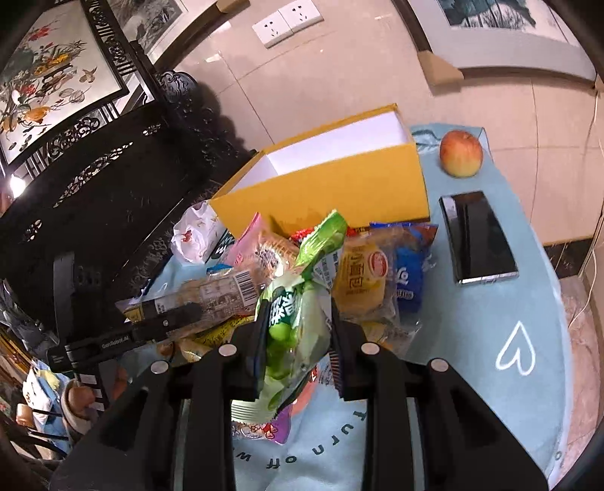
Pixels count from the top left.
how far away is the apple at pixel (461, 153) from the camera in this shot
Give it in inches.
11 in

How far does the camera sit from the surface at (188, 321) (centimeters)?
19 cm

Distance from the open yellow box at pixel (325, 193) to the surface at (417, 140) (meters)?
0.34 m

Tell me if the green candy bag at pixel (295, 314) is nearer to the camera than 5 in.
Yes

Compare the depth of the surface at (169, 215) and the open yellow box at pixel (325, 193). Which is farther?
The surface at (169, 215)

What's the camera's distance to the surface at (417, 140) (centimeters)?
45 cm

